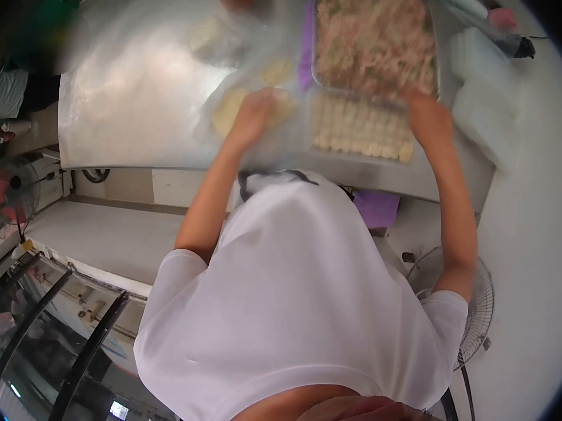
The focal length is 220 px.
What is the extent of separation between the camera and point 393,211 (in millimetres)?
1099

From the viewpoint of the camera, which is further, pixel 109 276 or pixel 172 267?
pixel 109 276

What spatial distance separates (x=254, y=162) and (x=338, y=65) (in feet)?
1.064

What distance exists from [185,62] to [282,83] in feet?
0.877

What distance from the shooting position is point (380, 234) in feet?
5.073

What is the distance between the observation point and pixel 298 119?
49.5cm

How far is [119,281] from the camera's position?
854 mm

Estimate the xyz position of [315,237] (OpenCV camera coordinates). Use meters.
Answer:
(0.045, 0.035, 0.272)

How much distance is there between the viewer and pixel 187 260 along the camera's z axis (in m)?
0.313

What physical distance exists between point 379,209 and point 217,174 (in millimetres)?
1013

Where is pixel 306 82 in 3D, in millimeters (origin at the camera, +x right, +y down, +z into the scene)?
(64, -305, 448)

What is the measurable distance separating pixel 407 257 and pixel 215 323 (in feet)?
3.599

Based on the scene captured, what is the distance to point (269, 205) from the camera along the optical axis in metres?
0.365

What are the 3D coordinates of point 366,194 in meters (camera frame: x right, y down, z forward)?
(0.451, -0.086, 1.080)

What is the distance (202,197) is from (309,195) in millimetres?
183

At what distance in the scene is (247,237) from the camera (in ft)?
0.913

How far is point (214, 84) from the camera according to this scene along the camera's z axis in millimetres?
455

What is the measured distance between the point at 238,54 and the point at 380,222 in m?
1.131

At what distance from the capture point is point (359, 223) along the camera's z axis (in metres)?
0.298
